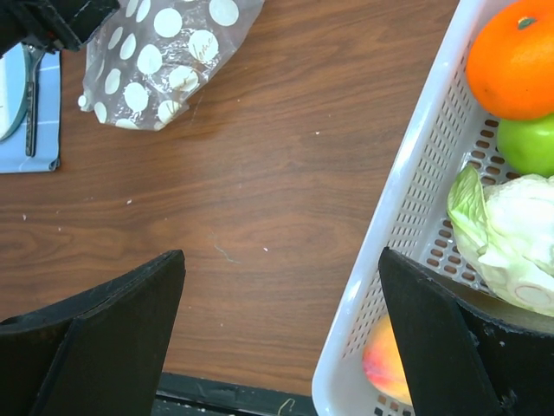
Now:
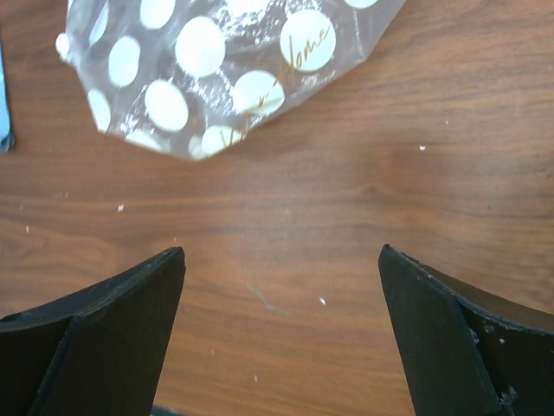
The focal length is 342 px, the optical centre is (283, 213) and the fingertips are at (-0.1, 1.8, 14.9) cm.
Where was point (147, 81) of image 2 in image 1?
[125, 85]
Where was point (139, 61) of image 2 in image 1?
[120, 77]
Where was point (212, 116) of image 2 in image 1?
[160, 95]
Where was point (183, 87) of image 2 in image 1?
[143, 82]
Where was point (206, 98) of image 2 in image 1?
[156, 85]
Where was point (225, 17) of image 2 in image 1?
[160, 42]
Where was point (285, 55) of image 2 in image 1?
[192, 54]
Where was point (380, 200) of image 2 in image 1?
[295, 169]
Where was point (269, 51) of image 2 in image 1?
[185, 55]
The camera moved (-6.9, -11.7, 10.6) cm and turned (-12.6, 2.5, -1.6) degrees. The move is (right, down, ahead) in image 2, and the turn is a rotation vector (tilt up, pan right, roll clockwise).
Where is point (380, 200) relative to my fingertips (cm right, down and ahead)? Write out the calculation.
Match in image 1: (295, 169)
Lens distortion: small
With the camera's turn undone = (295, 169) rotated by (12.6, -2.5, 1.6) degrees = (283, 89)
Parallax in y = 89 - 200 = -111 px
Pixels from centre = 89 - 213 = -124 px
Depth = (focal length * move down - pixels from centre * move ahead) / parallax = (342 * (-11.7) - (-124) * 10.6) / (-111) = (-4001.4 - (-1314.4)) / (-111) = -2687 / (-111) = 24.2 cm
Right of the camera = (x - centre x) * depth / focal length = (380 - 283) * 24.2 / 342 = 6.9 cm
Down from the camera = (y - centre y) * depth / focal length = (200 - 213) * 24.2 / 342 = -0.9 cm
From the fingertips = (right, down, depth) - fingertips = (6.9, -0.9, 24.2) - (-0.1, 1.8, 14.9) = (7.0, -2.7, 9.3) cm
Between the fingers? no
